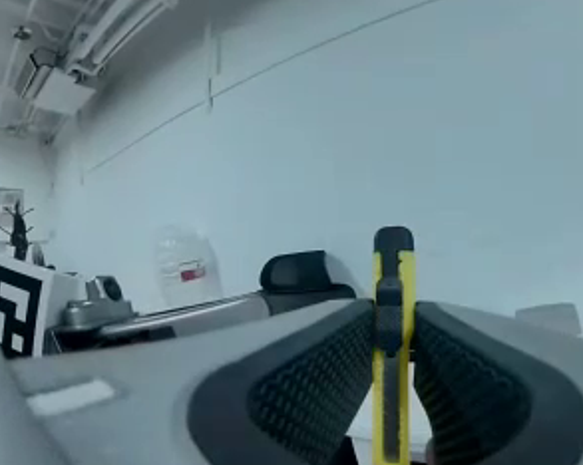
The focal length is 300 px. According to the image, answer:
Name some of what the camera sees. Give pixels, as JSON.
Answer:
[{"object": "slim yellow cutter", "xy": [388, 336]}]

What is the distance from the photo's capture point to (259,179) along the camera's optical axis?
1.66 m

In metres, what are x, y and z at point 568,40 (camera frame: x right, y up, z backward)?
(0.989, 0.688, -0.634)

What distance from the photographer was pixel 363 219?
4.196ft

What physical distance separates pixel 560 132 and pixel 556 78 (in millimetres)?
217

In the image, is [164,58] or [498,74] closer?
[498,74]

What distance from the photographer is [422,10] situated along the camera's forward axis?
996mm

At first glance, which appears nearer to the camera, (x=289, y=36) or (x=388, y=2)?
(x=388, y=2)

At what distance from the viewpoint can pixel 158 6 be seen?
68.46 inches

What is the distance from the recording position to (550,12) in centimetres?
65.2

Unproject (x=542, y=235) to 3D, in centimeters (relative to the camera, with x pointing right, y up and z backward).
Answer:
(85.3, -5.7, -82.0)

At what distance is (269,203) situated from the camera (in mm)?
1622

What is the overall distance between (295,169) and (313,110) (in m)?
0.31

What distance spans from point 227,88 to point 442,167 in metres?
1.43

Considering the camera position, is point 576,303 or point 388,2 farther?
point 388,2

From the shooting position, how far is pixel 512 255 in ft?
2.94

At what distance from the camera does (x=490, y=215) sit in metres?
0.93

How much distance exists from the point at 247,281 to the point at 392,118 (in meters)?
1.17
